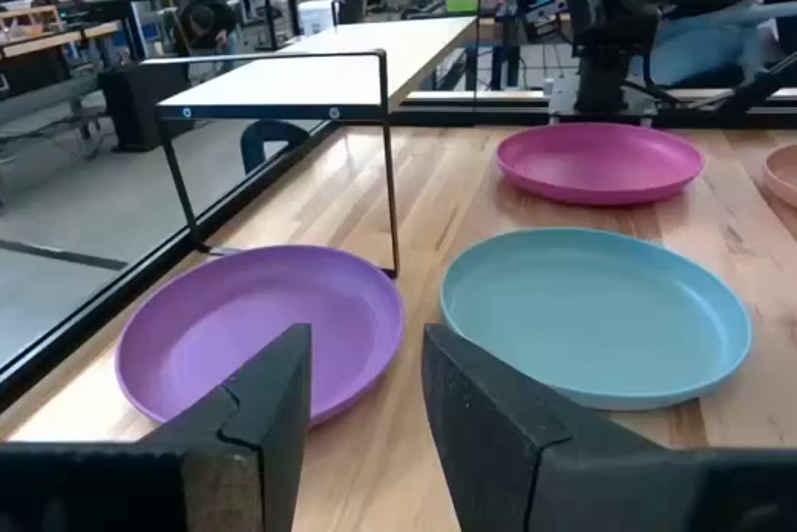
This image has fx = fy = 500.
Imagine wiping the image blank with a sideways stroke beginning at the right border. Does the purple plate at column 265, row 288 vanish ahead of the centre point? no
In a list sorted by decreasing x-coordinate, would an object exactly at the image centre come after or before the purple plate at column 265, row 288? before
